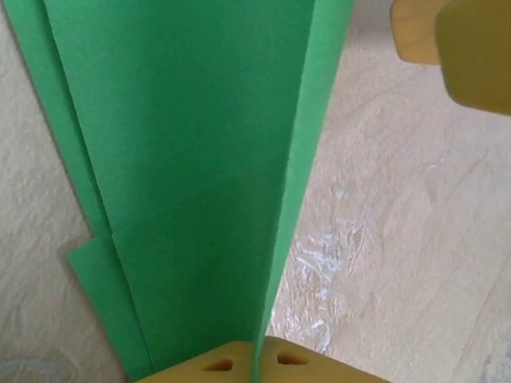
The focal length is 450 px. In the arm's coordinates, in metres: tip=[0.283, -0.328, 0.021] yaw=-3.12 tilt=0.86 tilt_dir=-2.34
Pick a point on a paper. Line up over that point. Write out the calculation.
Paper: pixel (195, 29)
Going straight down, the gripper lands at: (235, 352)
Gap right in the image ≈ -0.013 m
Gap up in the image ≈ 0.069 m
Image right, in the arm's axes = (cos(yaw), sin(yaw)) = (cos(-3.12), sin(-3.12)) = (-1.000, -0.022)
Image up, in the arm's axes = (-sin(yaw), cos(yaw)) = (0.022, -1.000)
Move = gap right × image right + gap up × image up = -0.013 × (-1.000, -0.022) + 0.069 × (0.022, -1.000) = (0.015, -0.069) m
Goal = tip + move = (0.283, -0.328) + (0.015, -0.069) = (0.298, -0.397) m
Distance to move = √(0.015² + (-0.069)²) = 0.071 m
Lined up already (within 0.02 m)? 0.071 ≥ 0.02, so no
